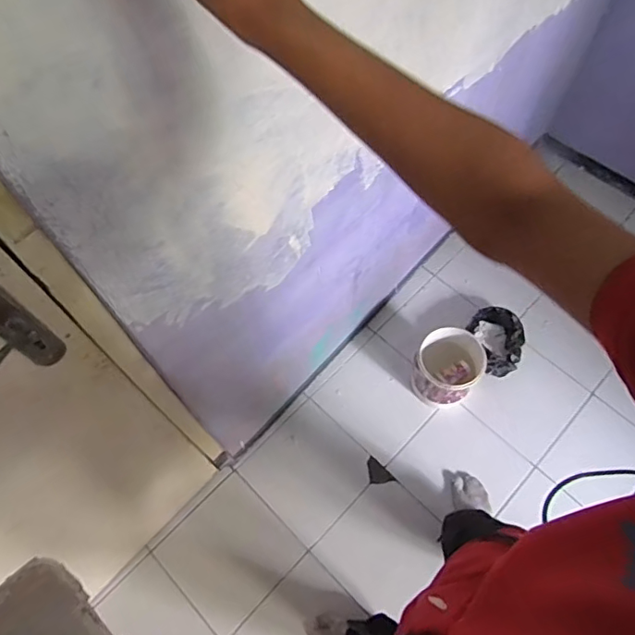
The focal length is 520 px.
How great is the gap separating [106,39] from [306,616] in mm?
1369

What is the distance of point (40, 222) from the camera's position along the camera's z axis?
1.672 feet

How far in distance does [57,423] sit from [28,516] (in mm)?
225

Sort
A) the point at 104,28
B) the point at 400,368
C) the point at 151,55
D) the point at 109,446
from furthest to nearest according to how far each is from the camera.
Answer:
the point at 400,368
the point at 109,446
the point at 151,55
the point at 104,28

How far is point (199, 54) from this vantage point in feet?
1.699

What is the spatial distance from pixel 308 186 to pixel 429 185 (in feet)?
1.718

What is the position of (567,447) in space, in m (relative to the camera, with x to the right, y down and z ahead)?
(0.705, 0.368, 1.478)

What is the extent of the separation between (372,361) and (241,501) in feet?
1.857

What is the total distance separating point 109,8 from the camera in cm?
43.0

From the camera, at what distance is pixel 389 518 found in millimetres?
1464

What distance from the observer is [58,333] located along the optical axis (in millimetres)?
648

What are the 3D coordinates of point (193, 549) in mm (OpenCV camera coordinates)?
(-334, 625, 1412)

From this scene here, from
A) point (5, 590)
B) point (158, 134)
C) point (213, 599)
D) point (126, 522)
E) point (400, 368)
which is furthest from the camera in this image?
point (400, 368)

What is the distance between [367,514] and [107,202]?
119.6 centimetres

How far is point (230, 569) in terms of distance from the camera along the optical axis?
1.401m

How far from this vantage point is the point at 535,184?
0.345 m

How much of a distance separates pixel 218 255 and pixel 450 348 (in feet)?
3.081

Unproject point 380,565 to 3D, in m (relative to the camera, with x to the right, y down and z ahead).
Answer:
(0.170, 0.671, 1.418)

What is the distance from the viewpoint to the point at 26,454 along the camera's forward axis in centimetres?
75.7

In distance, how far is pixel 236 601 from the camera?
1372 mm

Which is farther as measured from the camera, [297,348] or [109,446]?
[297,348]

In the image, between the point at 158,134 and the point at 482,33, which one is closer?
the point at 158,134
